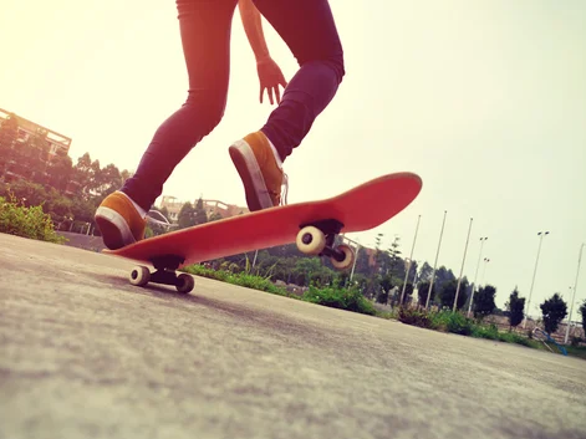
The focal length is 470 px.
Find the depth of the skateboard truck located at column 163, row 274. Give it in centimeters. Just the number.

121.2

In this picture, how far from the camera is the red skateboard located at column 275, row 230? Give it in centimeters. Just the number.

111.5

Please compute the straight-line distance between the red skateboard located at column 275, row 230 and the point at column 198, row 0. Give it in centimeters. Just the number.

60.5

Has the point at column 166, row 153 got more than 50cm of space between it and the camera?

yes

